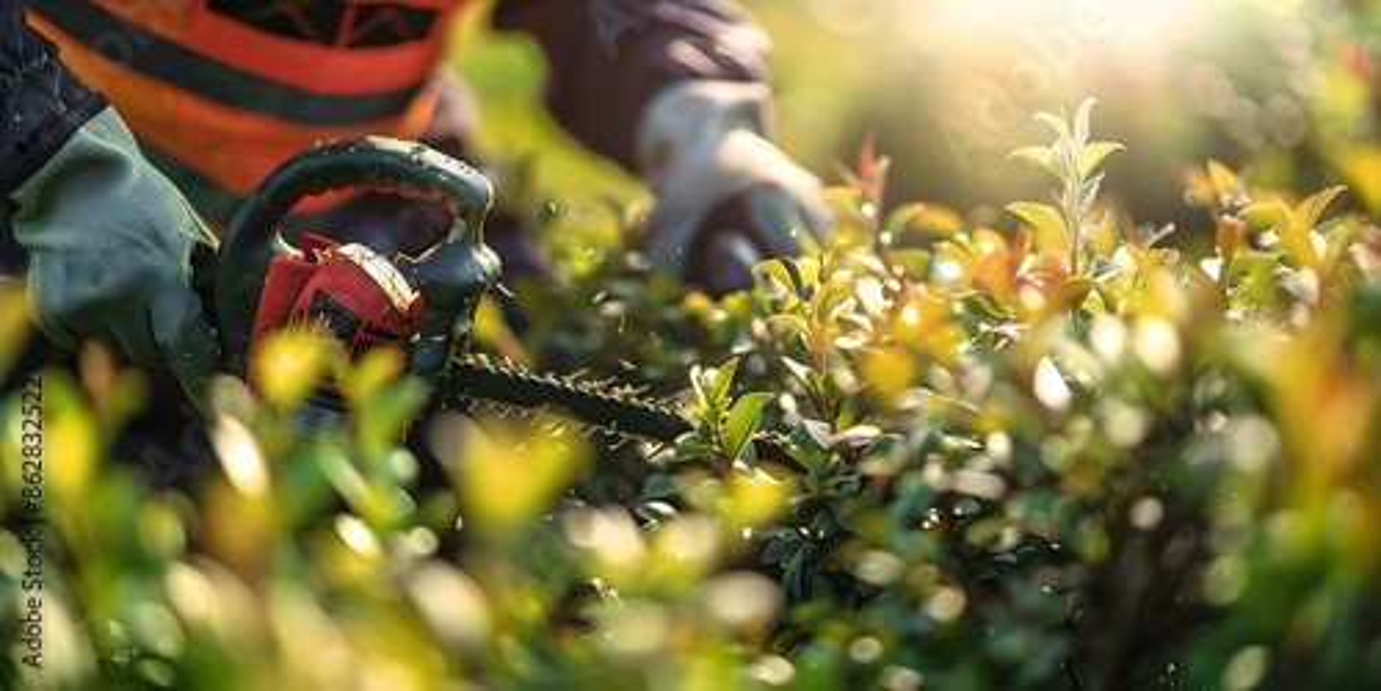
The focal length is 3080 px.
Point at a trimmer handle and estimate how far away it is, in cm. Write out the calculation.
Position in the image: (371, 172)
Endpoints: (222, 247), (481, 236)
Span in the image = √((481 − 222)² + (247 − 236)²) = 259 px
True span ≈ 16.2 cm
Distance = focal length × true span ÷ span in the image = 3080 × 16.2 ÷ 259 = 192.6 cm
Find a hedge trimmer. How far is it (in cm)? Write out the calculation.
Position in the image: (396, 294)
Endpoints: (236, 216), (783, 454)
Span in the image = √((783 − 236)² + (454 − 216)²) = 597 px
True span ≈ 37.0 cm
Distance = focal length × true span ÷ span in the image = 3080 × 37.0 ÷ 597 = 190.9 cm
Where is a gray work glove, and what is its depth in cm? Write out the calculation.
Position in the image: (114, 255)
Endpoints: (62, 147), (200, 404)
Span in the image = √((200 − 62)² + (404 − 147)²) = 292 px
True span ≈ 19.5 cm
Distance = focal length × true span ÷ span in the image = 3080 × 19.5 ÷ 292 = 205.7 cm
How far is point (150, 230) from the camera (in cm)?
205.3
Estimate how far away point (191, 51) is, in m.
2.480
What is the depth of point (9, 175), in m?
2.080
